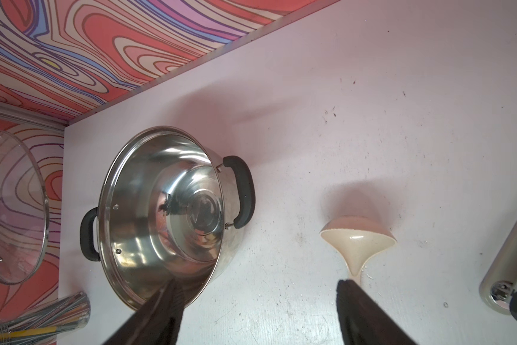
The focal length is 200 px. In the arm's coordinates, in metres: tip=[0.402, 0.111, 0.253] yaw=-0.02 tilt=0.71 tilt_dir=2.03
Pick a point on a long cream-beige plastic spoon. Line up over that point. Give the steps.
Long cream-beige plastic spoon: pixel (355, 234)
Going straight down, the gripper lands at: (320, 235)
Gap right in the picture ≈ 0.049 m
Gap up in the picture ≈ 0.007 m
Picture right, in the arm's axes = (cos(yaw), sin(yaw)) = (cos(-0.02), sin(-0.02)) = (1.000, -0.020)
Picture up, in the arm's axes = (-sin(yaw), cos(yaw)) = (0.020, 1.000)
Move = gap right · picture right + gap up · picture up = 0.049 · (1.000, -0.020) + 0.007 · (0.020, 1.000) = (0.049, 0.006) m
Goal = tip + move = (0.402, 0.111) + (0.049, 0.006) = (0.451, 0.117) m
Length of the move = √(0.049² + 0.006²) = 0.049 m
Lined up before the move (within 0.02 m)? 0.049 ≥ 0.02, so no
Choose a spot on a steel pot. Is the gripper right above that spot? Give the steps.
Steel pot: pixel (173, 212)
Going straight down, the gripper lands at: (320, 235)
Gap right in the picture ≈ -0.313 m
Gap up in the picture ≈ 0.030 m
Picture right, in the arm's axes = (cos(yaw), sin(yaw)) = (cos(-0.02), sin(-0.02)) = (1.000, -0.020)
Picture up, in the arm's axes = (-sin(yaw), cos(yaw)) = (0.020, 1.000)
Move = gap right · picture right + gap up · picture up = -0.313 · (1.000, -0.020) + 0.030 · (0.020, 1.000) = (-0.312, 0.036) m
Goal = tip + move = (0.402, 0.111) + (-0.312, 0.036) = (0.090, 0.147) m
Length of the move = √((-0.312)² + 0.036²) = 0.314 m
Lined up (within 0.02 m)? 0.314 ≥ 0.02, so no
